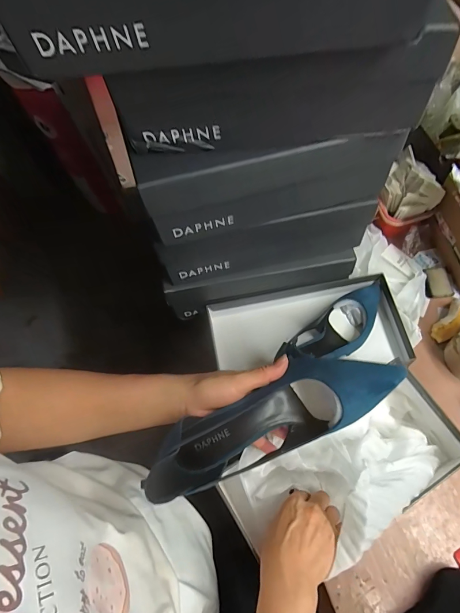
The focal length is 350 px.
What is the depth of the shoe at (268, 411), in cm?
35.6
